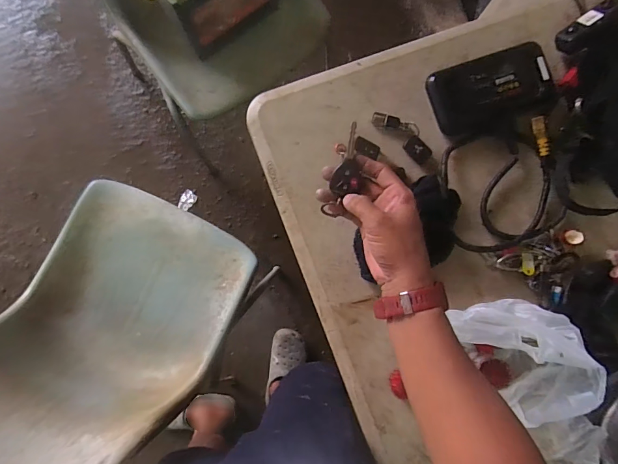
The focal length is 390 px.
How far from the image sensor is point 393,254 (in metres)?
0.403

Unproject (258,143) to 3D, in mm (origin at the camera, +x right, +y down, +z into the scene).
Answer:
(-86, -150, 676)

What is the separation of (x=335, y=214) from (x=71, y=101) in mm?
1266

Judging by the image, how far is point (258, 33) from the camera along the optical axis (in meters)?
0.977

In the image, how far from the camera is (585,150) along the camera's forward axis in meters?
0.651

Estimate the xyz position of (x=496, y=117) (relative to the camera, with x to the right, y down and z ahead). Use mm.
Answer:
(320, -194, 671)

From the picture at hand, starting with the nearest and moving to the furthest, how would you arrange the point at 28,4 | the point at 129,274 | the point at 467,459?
the point at 467,459, the point at 129,274, the point at 28,4

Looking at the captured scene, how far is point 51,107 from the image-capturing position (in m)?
1.356

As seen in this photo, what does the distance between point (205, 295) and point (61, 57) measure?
3.478 ft

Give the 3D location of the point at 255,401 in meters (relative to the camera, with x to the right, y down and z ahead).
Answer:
(-0.185, 0.589, 1.347)

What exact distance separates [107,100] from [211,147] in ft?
1.185

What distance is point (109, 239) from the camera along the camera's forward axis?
3.062 feet

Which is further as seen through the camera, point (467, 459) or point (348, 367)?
point (348, 367)

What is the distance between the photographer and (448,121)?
67.5 centimetres

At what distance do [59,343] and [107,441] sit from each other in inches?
10.10

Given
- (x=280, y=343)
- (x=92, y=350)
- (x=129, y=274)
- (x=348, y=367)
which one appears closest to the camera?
(x=348, y=367)

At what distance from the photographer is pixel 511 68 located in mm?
667

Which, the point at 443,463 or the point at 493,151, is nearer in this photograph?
the point at 443,463

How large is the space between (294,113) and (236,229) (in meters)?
0.809

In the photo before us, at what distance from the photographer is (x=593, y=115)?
2.147 feet

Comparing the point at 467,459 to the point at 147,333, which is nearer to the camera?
the point at 467,459

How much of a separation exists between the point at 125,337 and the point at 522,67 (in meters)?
0.961

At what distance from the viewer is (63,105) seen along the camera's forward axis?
135.4 cm
